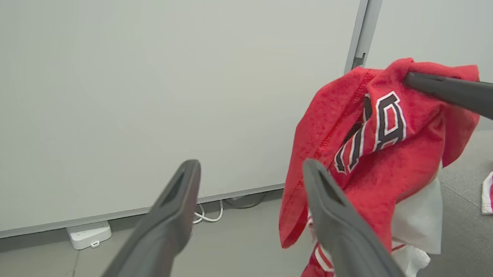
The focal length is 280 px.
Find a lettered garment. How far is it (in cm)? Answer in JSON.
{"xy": [381, 157], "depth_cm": 21.6}
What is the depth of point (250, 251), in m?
0.754
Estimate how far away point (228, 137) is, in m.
0.758
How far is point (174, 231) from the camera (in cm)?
8.0
